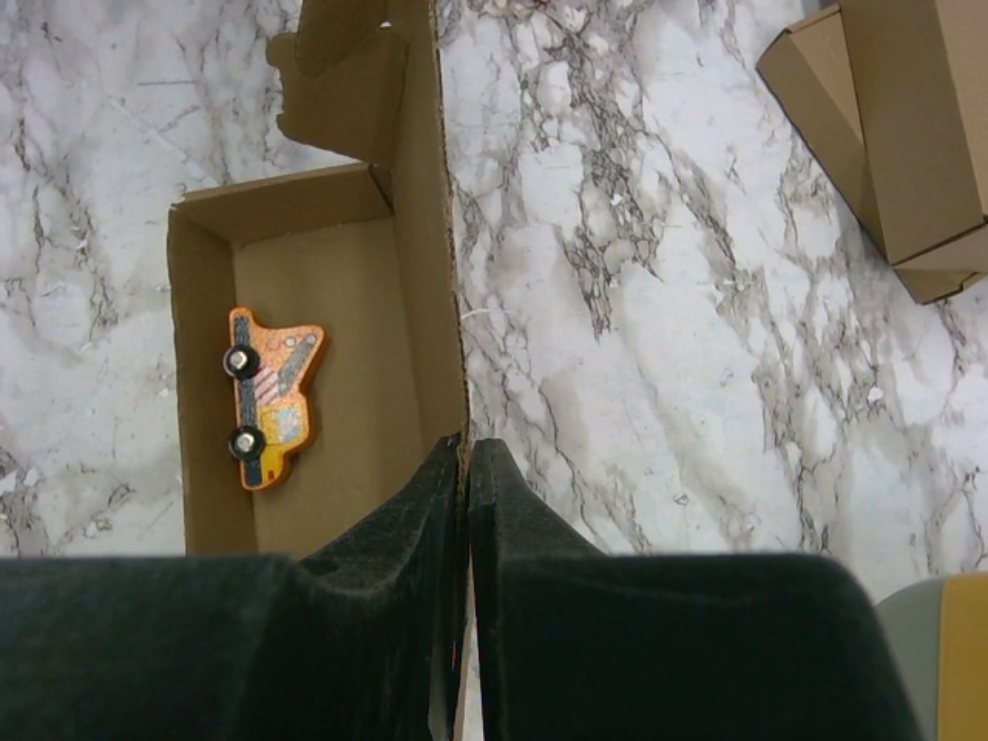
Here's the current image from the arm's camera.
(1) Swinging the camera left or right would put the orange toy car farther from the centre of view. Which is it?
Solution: right
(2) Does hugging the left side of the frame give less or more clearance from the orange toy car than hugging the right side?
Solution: less
